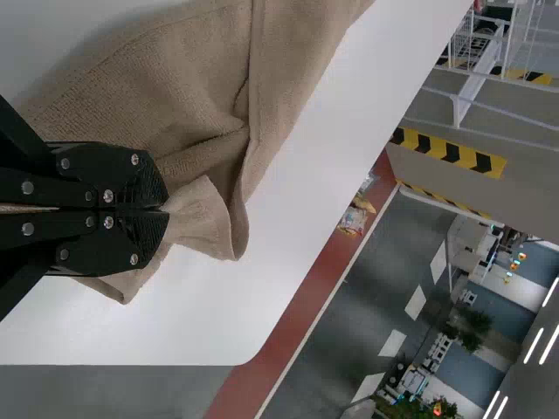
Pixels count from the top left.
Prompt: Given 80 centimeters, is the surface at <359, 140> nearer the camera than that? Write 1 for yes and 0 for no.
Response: 1

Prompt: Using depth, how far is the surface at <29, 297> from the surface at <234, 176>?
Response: About 17.3 centimeters apart.

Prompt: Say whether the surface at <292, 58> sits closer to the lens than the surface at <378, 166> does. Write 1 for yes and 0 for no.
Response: 1

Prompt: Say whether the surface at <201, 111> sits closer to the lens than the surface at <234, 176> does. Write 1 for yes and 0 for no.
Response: 1

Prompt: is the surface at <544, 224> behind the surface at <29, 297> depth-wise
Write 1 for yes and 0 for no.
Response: 1

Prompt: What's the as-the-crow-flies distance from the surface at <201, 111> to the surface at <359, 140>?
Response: About 30.9 centimeters.

